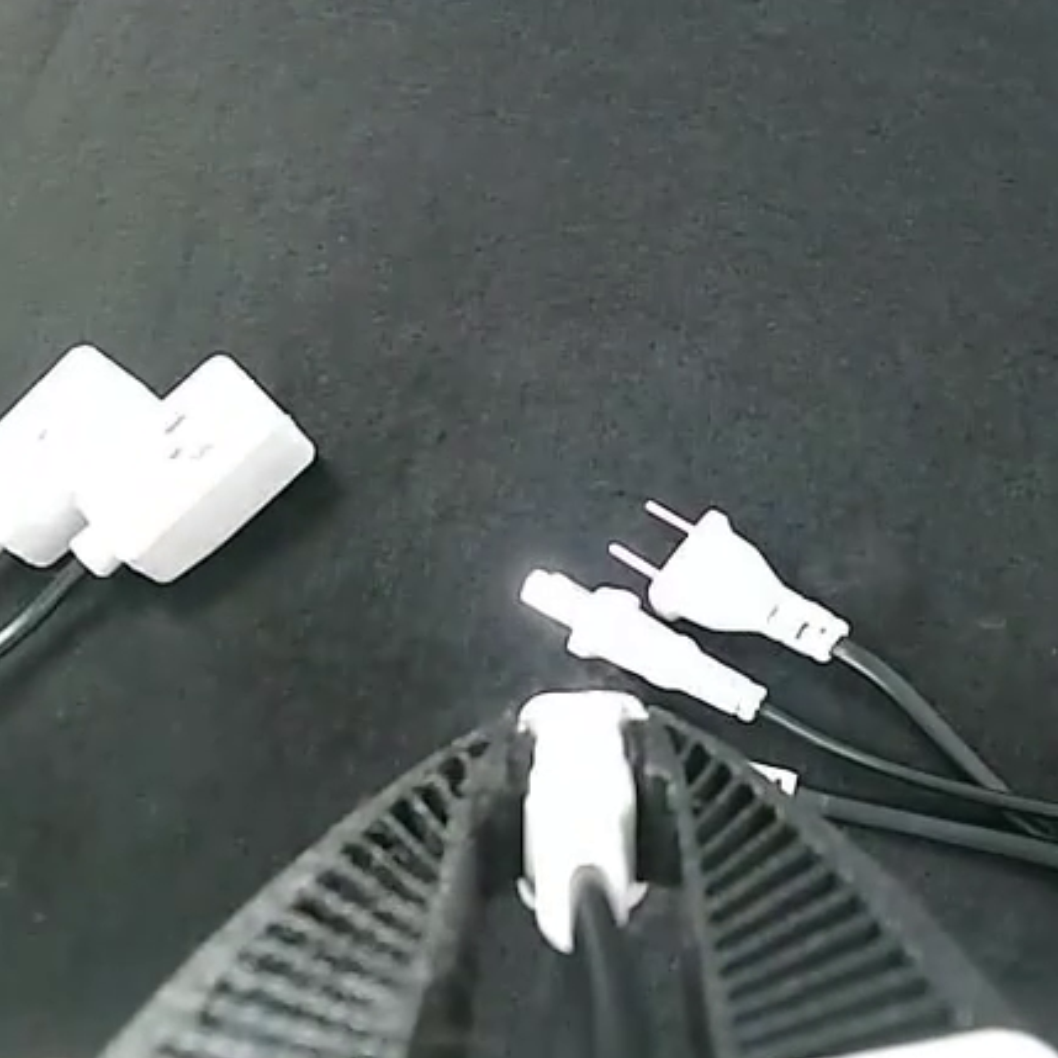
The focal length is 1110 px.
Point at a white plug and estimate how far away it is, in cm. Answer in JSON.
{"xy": [607, 620], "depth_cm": 22.1}
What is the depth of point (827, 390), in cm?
23.8
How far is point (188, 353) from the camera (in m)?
0.258
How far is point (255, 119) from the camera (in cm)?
28.0
